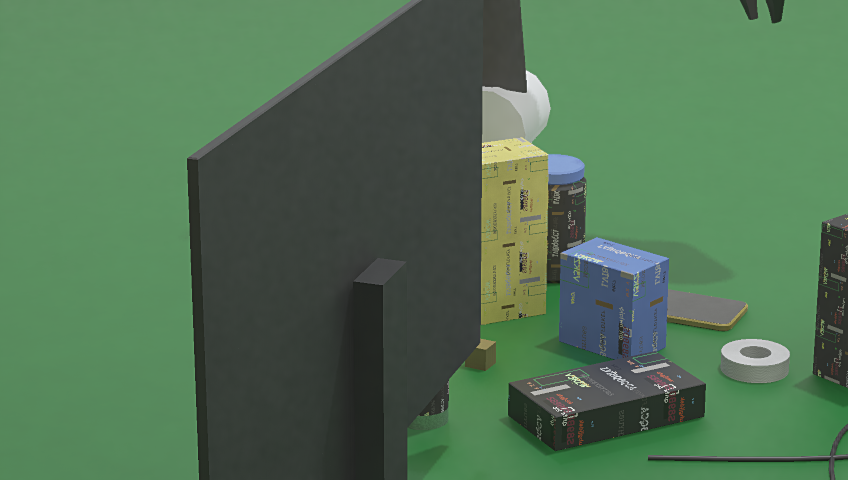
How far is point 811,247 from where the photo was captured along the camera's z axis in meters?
2.74

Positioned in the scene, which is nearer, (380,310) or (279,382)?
(279,382)

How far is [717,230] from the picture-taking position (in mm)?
2791

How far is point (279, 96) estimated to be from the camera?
66.83 inches

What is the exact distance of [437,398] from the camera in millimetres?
2266

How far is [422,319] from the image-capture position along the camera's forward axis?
205.5cm

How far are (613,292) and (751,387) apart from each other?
16.9 centimetres

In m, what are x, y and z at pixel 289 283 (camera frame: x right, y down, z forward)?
(-0.099, 0.032, 1.749)

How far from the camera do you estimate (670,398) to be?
89.48 inches

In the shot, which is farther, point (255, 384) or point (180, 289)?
point (180, 289)

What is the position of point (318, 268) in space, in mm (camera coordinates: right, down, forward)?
(-80, 22, 1802)

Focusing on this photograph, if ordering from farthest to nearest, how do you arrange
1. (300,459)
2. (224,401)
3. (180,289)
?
(180,289)
(300,459)
(224,401)

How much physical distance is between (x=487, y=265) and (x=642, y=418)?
0.31 metres

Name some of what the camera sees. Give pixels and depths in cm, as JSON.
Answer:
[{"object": "cube", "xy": [482, 356], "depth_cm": 240.1}]

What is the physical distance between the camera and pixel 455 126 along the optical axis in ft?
6.82

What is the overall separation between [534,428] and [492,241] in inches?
11.63

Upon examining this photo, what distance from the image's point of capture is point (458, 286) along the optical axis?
214.2 cm

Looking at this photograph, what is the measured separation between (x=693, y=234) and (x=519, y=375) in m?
0.47
